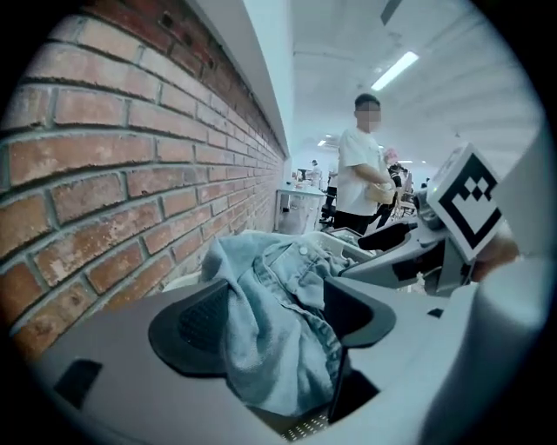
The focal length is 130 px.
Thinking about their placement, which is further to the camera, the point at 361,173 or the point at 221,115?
the point at 361,173

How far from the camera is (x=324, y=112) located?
2.402 meters

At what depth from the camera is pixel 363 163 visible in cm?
68.6

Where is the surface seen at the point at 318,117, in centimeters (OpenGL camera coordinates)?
(95.4, 235.5, -251.8)

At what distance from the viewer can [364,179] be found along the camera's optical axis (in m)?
0.720

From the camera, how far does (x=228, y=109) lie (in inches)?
15.14

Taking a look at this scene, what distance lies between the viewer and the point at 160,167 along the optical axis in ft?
0.650

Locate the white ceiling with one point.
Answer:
[331, 36]

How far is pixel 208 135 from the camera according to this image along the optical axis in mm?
323

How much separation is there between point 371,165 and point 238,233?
0.911 meters

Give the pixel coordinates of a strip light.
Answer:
[396,70]

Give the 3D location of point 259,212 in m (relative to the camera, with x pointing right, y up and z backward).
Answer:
(-0.146, 0.054, -1.096)

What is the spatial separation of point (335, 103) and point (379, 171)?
112.12 inches

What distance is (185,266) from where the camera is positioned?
0.298 meters

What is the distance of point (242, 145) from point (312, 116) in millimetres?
2991

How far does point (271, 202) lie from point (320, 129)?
2466 millimetres

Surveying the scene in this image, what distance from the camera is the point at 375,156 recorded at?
0.705 m

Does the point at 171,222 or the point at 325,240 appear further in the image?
the point at 325,240

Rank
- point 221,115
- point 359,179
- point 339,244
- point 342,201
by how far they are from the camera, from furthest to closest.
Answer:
point 342,201 > point 359,179 > point 221,115 > point 339,244
